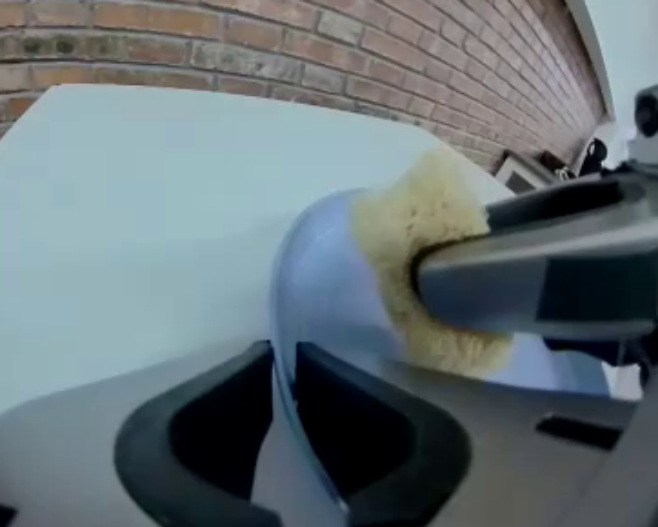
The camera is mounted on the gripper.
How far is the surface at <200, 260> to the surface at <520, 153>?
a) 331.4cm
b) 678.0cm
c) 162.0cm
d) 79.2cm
c

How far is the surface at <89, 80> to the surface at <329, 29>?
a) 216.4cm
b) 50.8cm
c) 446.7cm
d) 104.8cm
b

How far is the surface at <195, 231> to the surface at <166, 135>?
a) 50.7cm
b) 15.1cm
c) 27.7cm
b

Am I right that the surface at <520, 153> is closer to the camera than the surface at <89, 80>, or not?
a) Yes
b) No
b

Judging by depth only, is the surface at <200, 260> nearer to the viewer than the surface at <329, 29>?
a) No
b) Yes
b

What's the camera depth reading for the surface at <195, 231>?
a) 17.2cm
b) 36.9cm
a

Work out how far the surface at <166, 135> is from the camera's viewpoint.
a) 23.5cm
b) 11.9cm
a

